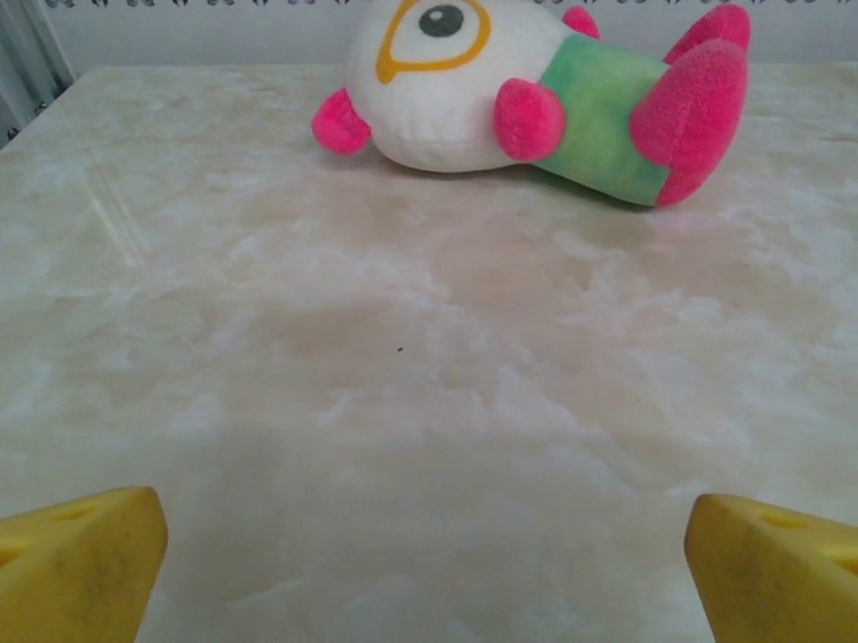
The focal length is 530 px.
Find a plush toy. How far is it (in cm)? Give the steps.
Position in the image: (463, 86)
Endpoints: (329, 97), (742, 106)
Size in the image = √((742 - 329)² + (106 - 97)²) = 413 px
Real size ≈ 18.4 cm
Distance = focal length · real size / size in the image = 530 · 18.4 / 413 = 23.6 cm
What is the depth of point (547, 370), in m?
0.198
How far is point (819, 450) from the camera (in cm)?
17.4
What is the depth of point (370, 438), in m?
0.180
